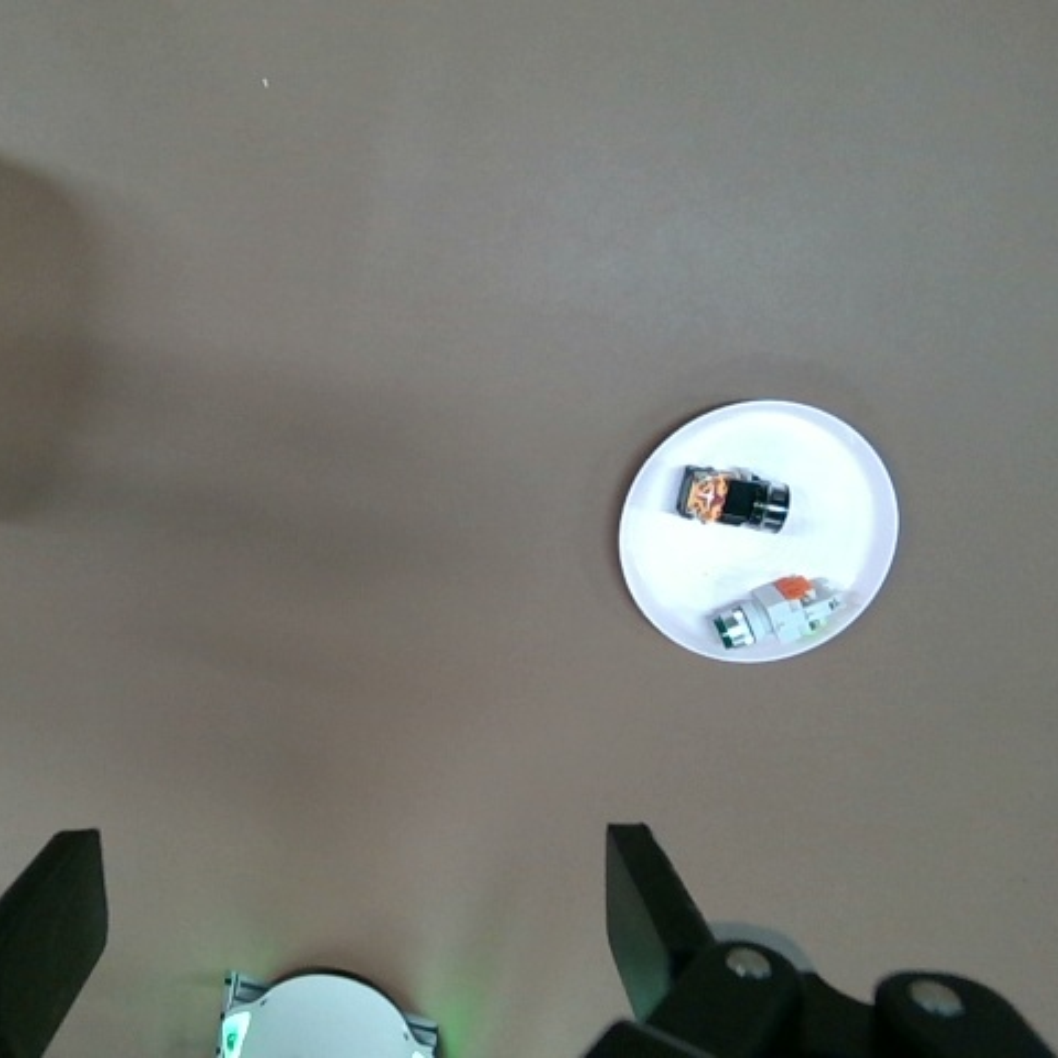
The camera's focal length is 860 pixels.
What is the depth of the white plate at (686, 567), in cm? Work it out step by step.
Actual span ≈ 18.6 cm
Edge pixels: (620, 532), (898, 532)
Span in the image = 898 - 620 = 278 px
Depth = focal length * actual span / span in the image = 860 * 18.6 / 278 = 57.5 cm
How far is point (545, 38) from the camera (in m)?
0.533
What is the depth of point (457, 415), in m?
0.598
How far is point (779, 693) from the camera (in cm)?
62.6
